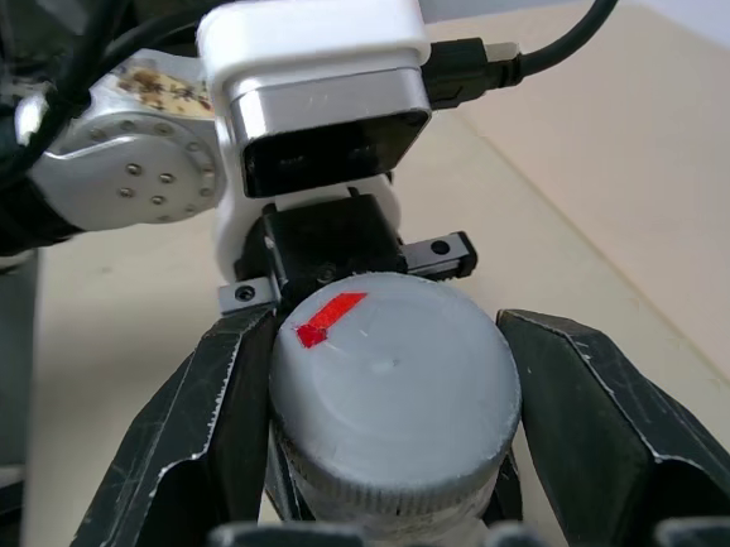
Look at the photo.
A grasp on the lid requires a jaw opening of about 0.04 metres.
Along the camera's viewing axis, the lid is 0.09 metres out.
